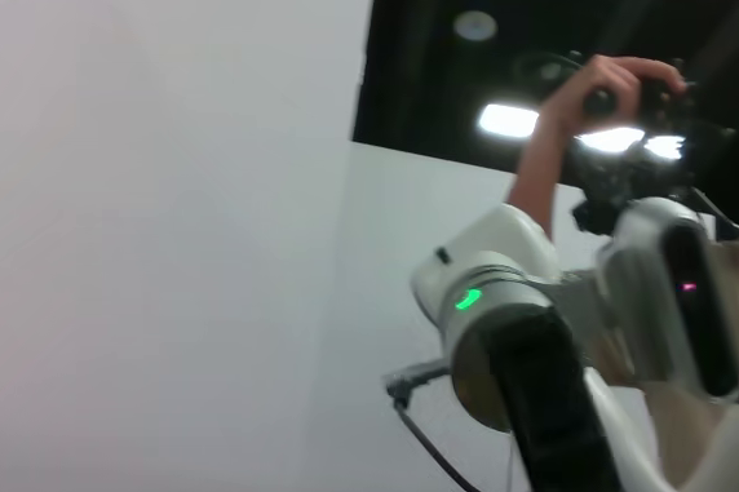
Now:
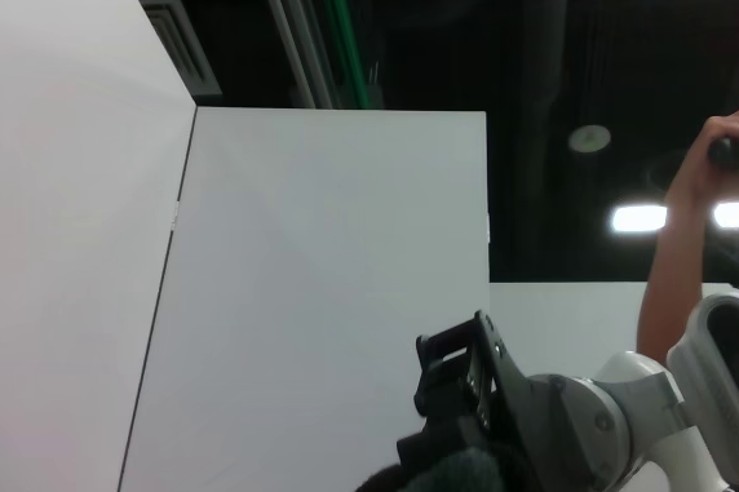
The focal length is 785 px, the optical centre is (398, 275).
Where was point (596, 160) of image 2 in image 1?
[478, 50]
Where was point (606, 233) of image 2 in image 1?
[474, 126]
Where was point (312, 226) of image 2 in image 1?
[167, 26]
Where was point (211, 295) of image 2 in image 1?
[36, 80]
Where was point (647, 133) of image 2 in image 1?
[532, 32]
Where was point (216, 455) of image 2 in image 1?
[20, 259]
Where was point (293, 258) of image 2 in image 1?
[141, 58]
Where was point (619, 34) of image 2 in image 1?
out of view
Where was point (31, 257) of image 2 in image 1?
out of view
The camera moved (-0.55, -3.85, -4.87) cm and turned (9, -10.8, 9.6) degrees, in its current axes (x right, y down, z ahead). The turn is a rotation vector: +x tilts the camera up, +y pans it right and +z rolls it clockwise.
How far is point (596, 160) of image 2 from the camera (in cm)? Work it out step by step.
Match in image 1: (478, 50)
Lens distortion: small
With the camera's turn undone = (478, 50) rotated by (-9, 10.8, -9.6) degrees = (597, 151)
Disparity in y = 151 - 160 = -9 px, too small to triangulate
Depth by eye ~ 374.4 cm
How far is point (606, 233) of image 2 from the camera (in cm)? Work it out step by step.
Match in image 1: (474, 126)
Lens distortion: small
With the camera's turn undone = (474, 126) rotated by (-9, 10.8, -9.6) degrees = (608, 225)
Disparity in y = 225 - 233 = -8 px, too small to triangulate
Depth by eye ~ 388.2 cm
